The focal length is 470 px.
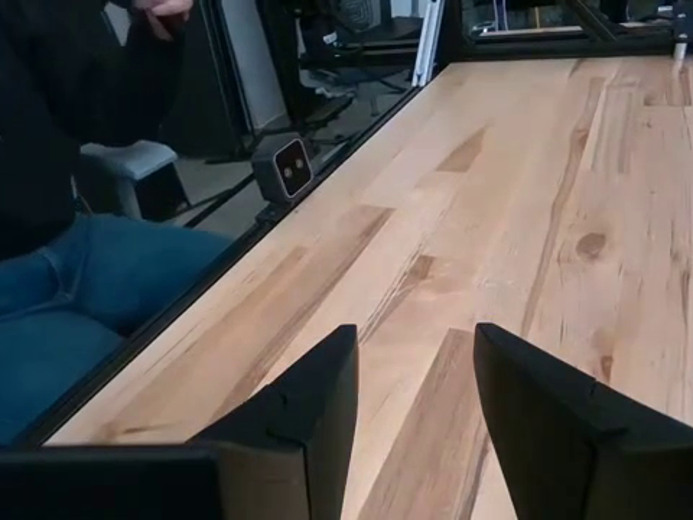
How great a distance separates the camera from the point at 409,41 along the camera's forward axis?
0.809 meters

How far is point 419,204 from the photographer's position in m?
0.408

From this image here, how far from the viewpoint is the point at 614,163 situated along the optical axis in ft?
1.307

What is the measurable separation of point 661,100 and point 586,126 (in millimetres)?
102

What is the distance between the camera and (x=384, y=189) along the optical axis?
0.443m

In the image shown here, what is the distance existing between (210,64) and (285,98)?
531 mm

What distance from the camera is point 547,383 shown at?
7.2cm

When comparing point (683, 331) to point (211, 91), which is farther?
point (211, 91)

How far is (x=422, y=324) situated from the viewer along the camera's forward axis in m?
0.288

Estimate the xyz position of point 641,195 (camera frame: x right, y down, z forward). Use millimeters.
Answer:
(230, -50, 352)

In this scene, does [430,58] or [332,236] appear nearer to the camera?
[332,236]

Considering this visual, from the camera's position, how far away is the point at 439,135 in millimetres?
524

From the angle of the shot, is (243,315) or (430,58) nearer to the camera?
(243,315)

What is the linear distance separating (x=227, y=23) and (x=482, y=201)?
2808mm

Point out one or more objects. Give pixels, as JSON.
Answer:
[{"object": "seated person", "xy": [25, 302]}]

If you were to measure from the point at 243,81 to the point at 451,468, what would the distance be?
2.997 metres

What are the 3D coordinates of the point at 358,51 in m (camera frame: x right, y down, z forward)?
(0.024, -0.381, 0.860)

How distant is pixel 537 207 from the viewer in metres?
0.368
